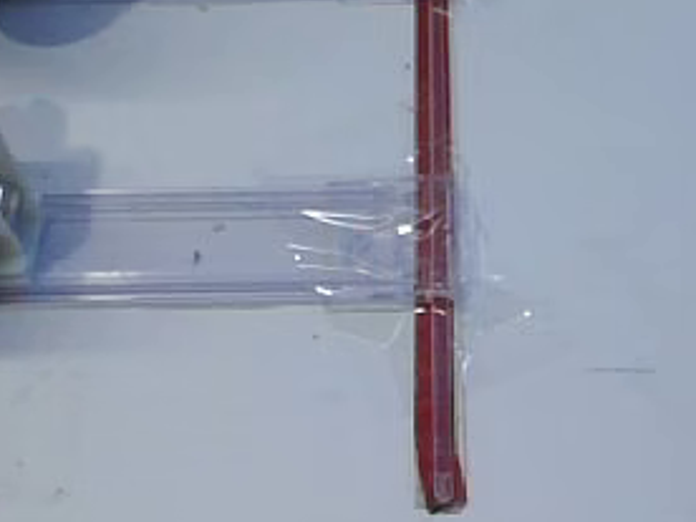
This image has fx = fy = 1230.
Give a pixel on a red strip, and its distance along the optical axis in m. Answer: (429, 71), 0.373 meters
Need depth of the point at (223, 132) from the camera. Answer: The camera sees the point at (223, 132) at a depth of 0.364 meters.
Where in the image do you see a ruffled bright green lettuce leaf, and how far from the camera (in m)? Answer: I don't see a ruffled bright green lettuce leaf.
